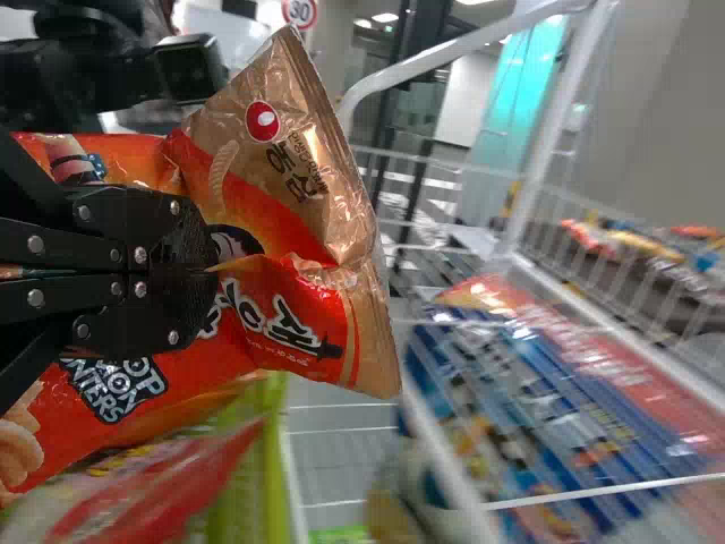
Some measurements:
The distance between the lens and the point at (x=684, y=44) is 66.9 inches.
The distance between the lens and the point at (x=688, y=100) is 70.4 inches.
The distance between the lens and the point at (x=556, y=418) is 14.1 inches.
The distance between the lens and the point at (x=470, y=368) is 17.0 inches.
